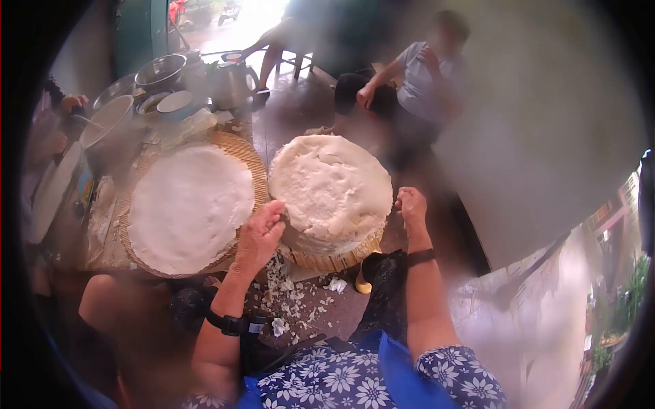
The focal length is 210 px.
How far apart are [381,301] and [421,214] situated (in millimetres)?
233

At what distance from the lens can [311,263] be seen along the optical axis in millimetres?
609

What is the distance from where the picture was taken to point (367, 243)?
0.697 metres

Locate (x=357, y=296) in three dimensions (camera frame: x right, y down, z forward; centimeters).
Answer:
(8.9, 41.2, 86.2)

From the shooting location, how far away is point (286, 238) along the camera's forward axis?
63.1 centimetres

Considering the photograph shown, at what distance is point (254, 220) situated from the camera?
12.82 inches

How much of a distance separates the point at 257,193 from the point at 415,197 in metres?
0.372

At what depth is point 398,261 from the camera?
0.441 m

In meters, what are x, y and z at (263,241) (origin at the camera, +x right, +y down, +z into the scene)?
(-0.117, 0.060, 0.314)

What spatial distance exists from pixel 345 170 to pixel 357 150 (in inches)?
4.09

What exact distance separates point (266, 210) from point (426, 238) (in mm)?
322

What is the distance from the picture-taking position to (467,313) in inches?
36.83

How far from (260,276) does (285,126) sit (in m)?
0.993

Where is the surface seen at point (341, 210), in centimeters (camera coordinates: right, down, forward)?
(1.1, 1.9, 55.5)

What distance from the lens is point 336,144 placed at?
25.69 inches

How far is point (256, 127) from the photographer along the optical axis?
121.8 cm

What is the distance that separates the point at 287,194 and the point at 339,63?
1963 millimetres

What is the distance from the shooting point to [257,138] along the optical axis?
117.8 cm
